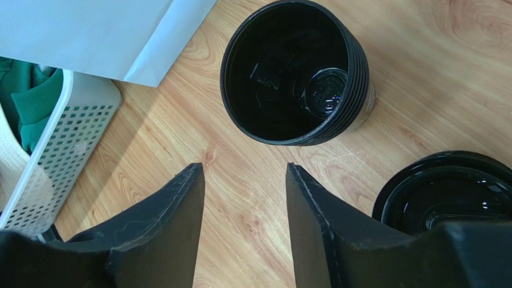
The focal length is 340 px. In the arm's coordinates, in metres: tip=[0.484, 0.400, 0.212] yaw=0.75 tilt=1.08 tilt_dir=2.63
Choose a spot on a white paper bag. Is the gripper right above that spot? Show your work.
White paper bag: pixel (85, 6)
Spot straight below the gripper: (347, 169)
Offset right in the picture ≈ -0.187 m
Offset up in the picture ≈ 0.143 m
Picture right, in the arm's axes = (cos(yaw), sin(yaw)) = (cos(0.75), sin(0.75)) = (0.732, 0.682)
Picture up, in the arm's axes = (-sin(yaw), cos(yaw)) = (-0.682, 0.732)
Move = offset right × picture right + offset up × picture up = -0.187 × (0.732, 0.682) + 0.143 × (-0.682, 0.732) = (-0.234, -0.023) m
New position = tip + move = (0.484, 0.400) + (-0.234, -0.023) = (0.250, 0.377) m
Distance to move = √((-0.234)² + (-0.023)²) = 0.235 m
Lined up (within 0.02 m)? 0.235 ≥ 0.02, so no
